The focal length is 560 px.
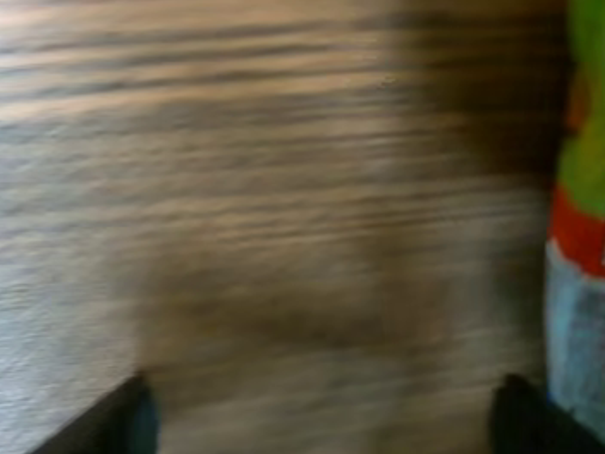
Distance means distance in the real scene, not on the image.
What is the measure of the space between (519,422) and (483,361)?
1.02 inches

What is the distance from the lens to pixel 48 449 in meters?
0.070

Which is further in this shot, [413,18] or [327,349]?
[327,349]

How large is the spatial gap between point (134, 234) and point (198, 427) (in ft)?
0.129

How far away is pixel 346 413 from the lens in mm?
107

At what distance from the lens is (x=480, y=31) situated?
8.2cm

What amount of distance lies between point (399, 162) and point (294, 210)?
1.8cm

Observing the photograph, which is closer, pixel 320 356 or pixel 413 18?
pixel 413 18

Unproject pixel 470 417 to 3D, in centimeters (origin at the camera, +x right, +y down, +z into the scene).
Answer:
(3.4, 3.8, 11.1)

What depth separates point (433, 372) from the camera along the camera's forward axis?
0.348 feet

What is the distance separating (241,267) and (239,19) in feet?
0.126

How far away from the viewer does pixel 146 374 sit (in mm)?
97

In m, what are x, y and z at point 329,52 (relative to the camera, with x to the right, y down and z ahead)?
(0.004, -0.025, 0.080)

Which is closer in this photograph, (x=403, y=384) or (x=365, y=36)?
(x=365, y=36)

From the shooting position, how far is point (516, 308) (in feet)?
0.337

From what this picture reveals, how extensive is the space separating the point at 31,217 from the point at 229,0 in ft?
0.141

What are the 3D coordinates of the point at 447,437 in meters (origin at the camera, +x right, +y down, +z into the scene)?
(0.030, 0.043, 0.113)

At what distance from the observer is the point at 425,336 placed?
0.102 metres

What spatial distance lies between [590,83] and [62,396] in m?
0.095

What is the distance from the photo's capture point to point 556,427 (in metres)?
0.072

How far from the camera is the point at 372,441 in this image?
0.362 ft
